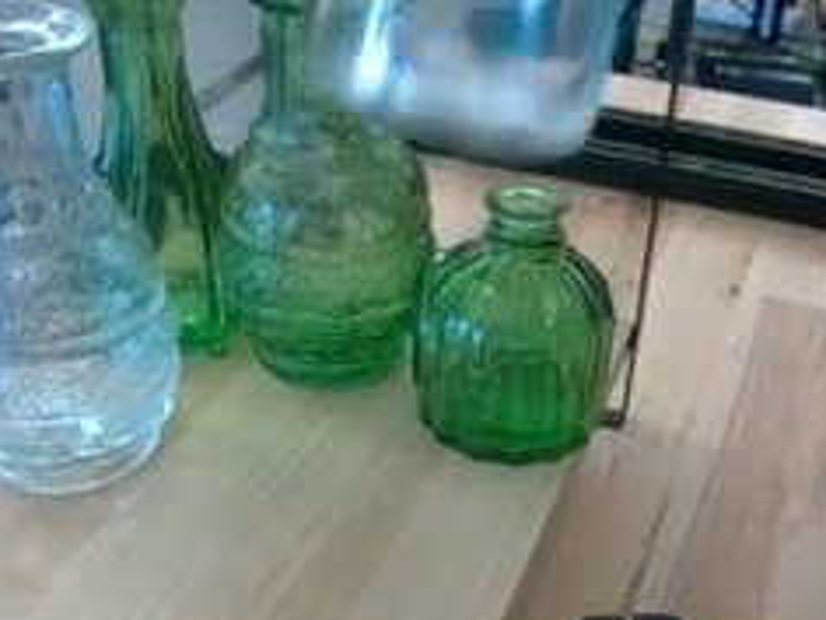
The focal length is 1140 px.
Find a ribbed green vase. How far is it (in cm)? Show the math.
Location: (323, 211)
Opposite edges: (229, 171), (421, 171)
Size in the image = 421 - 229 = 192 px
Physical size ≈ 6.3 cm
Depth = focal length * physical size / size in the image = 1140 * 6.3 / 192 = 37.4 cm
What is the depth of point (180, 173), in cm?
38.4
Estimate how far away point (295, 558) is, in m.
0.34
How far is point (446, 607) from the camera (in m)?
0.33
